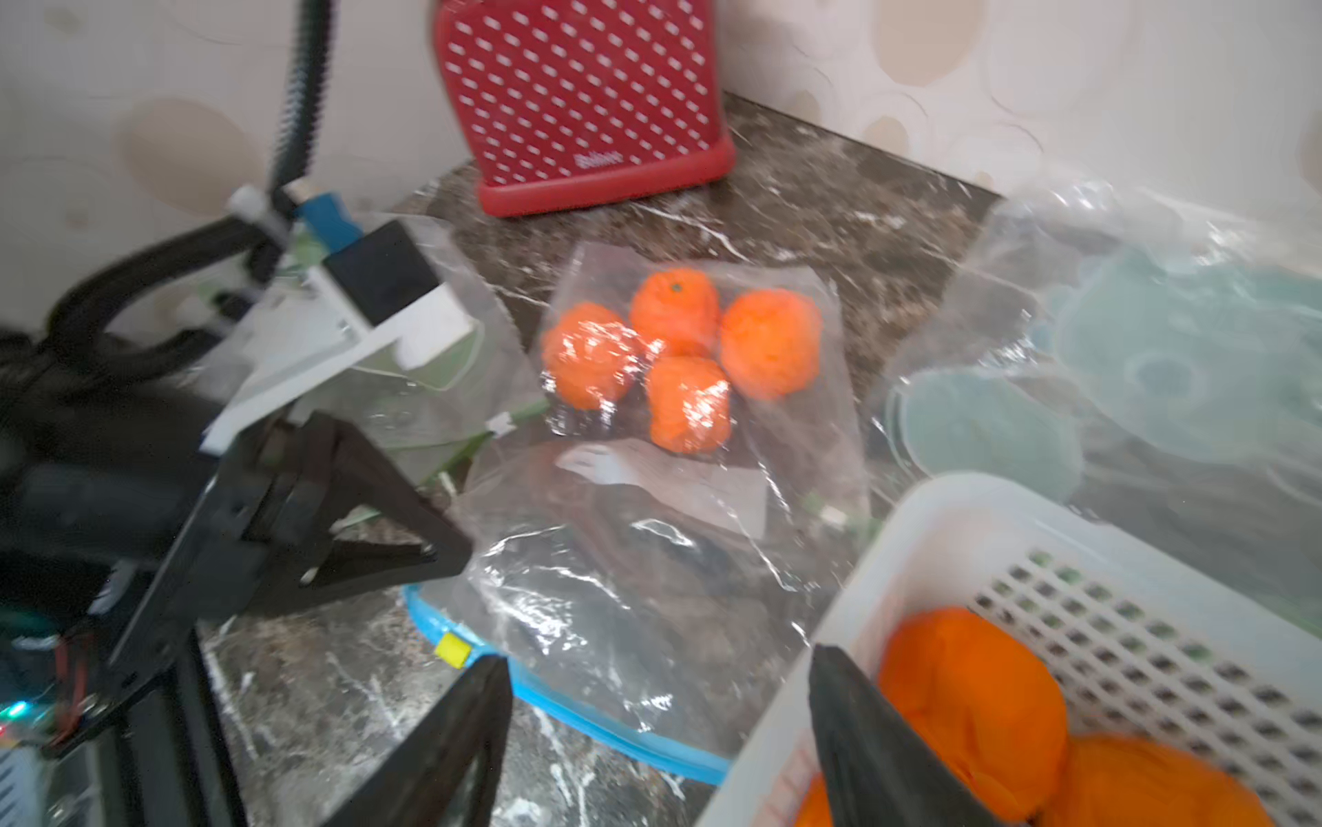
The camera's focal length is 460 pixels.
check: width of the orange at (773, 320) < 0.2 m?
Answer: yes
